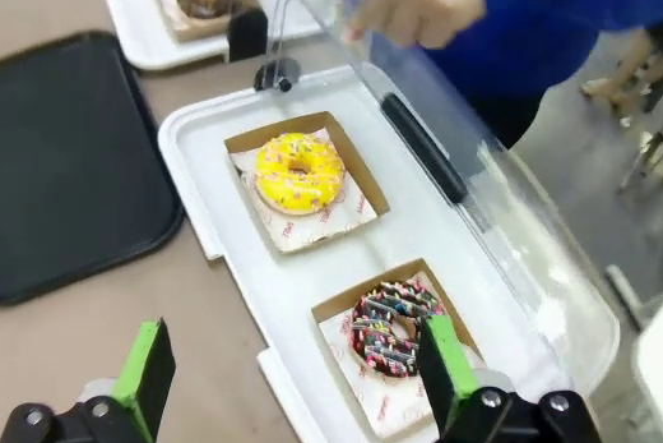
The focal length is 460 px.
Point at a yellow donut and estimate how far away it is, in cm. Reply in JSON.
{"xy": [300, 166], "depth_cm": 48.6}
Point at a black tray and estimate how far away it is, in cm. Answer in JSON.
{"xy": [61, 194], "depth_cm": 43.6}
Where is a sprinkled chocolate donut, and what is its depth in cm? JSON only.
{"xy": [393, 303], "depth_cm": 40.8}
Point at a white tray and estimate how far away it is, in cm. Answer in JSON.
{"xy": [282, 286], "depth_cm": 43.5}
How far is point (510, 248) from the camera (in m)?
0.296
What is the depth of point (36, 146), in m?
0.459
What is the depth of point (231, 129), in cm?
51.7
